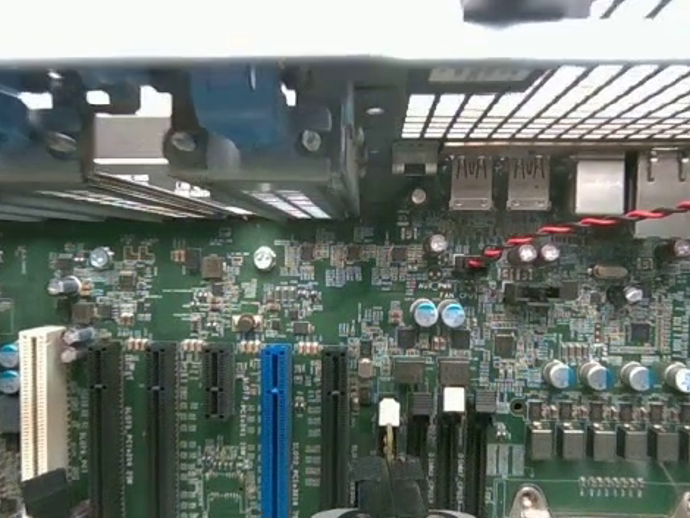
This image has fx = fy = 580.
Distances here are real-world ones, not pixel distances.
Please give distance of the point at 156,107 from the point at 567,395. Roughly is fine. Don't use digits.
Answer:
seventeen centimetres
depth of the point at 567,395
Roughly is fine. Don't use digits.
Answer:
twenty centimetres
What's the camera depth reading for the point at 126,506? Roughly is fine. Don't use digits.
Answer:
twenty-one centimetres
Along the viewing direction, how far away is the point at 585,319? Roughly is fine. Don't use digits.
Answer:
twenty centimetres
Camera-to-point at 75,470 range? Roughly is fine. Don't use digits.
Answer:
twenty-one centimetres
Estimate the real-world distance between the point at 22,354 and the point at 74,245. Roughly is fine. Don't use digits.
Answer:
four centimetres
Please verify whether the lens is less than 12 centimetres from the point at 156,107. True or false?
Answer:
true
